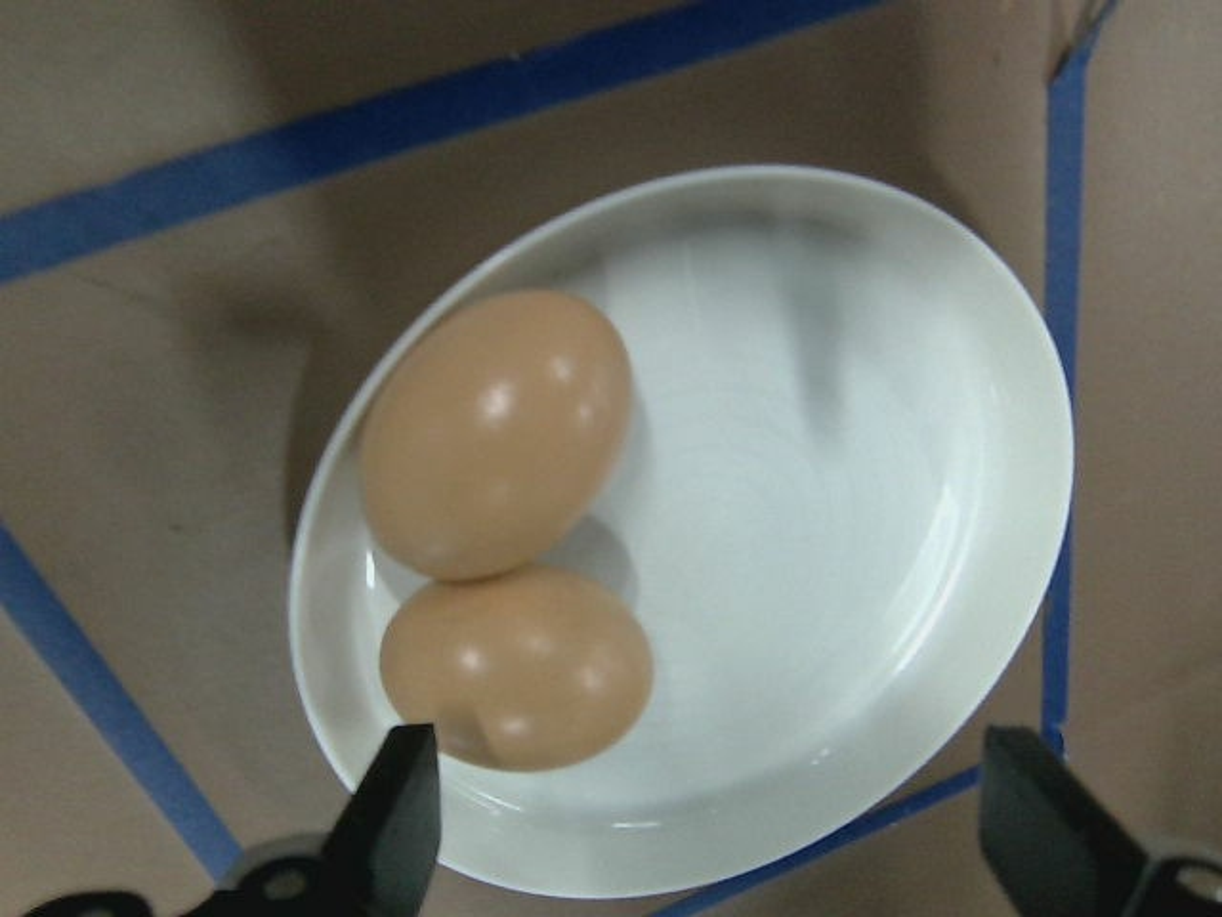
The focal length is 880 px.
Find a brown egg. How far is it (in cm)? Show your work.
Location: (527, 663)
Edges: (389, 694), (648, 647)
Span in pixels = sqrt((648 - 389)**2 + (694 - 647)**2) = 263 px
Real span ~ 5.3 cm
Distance from the camera = focal length * real span / span in pixels = 880 * 5.3 / 263 = 17.7 cm
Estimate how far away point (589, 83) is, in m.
0.160
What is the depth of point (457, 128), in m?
0.157
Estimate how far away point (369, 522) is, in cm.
16.0
